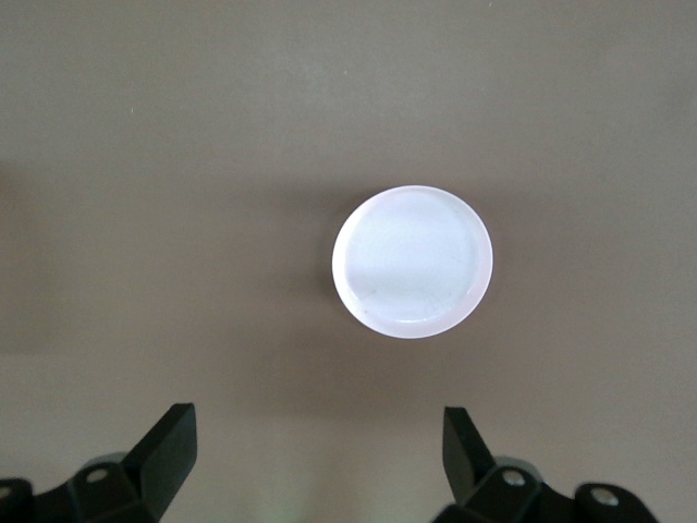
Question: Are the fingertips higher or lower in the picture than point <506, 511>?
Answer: Higher

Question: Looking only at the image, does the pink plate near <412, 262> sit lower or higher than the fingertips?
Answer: Higher

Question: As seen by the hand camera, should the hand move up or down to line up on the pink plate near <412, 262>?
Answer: Up

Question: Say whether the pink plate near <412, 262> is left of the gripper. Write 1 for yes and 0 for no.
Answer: 0

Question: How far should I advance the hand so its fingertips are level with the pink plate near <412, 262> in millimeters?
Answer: 346 mm

